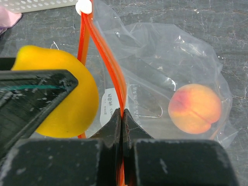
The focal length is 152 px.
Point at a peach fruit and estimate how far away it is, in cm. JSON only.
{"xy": [195, 109], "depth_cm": 29.6}
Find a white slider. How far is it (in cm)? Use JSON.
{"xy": [83, 6], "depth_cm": 14.5}
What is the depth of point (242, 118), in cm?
28.8
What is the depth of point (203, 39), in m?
0.309
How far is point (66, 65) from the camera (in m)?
0.109
